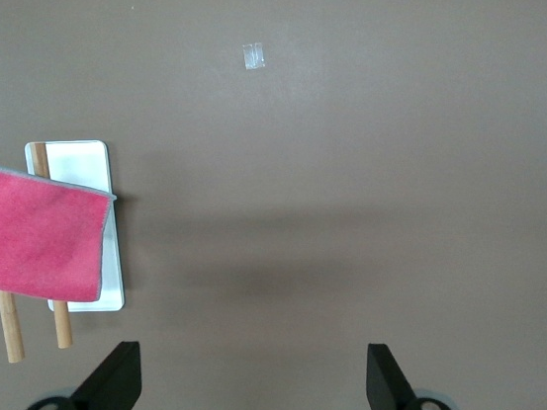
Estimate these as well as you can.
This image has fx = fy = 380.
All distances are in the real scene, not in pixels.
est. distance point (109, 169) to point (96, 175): 1.9 centimetres.
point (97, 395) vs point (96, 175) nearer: Point (97, 395).
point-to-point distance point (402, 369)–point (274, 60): 47.2 centimetres.
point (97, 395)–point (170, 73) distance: 45.2 centimetres.
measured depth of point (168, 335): 55.7 centimetres.
